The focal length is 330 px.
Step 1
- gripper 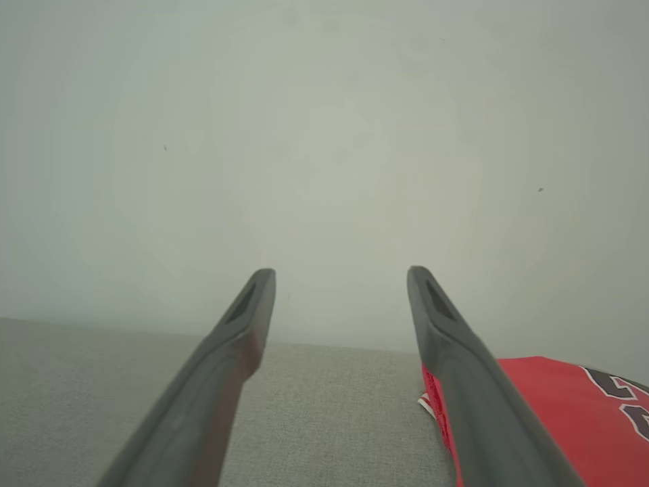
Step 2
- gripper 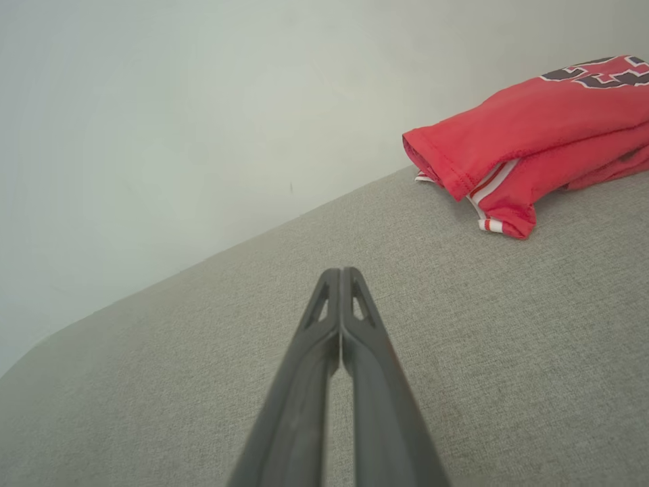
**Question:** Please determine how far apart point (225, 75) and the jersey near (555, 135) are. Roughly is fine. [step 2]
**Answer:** Approximately 0.49m.

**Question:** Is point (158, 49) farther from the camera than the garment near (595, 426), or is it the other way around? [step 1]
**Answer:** I'd go with point (158, 49).

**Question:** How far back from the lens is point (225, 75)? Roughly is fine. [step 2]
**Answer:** That's 0.56m.

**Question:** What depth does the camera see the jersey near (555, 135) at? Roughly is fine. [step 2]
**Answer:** 0.23m.

